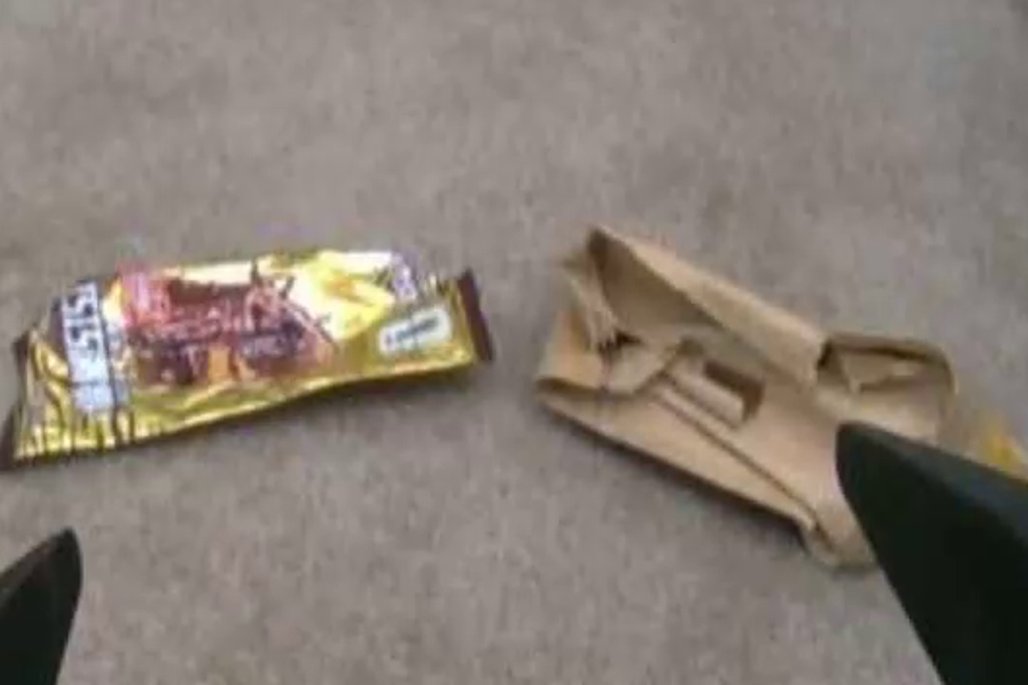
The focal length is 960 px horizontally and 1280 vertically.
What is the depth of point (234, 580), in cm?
34.0
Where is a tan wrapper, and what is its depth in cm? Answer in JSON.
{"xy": [670, 360], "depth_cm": 36.0}
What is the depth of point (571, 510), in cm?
35.8
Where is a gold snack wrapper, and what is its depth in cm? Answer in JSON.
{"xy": [152, 351], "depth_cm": 39.6}
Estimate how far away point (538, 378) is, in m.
0.377
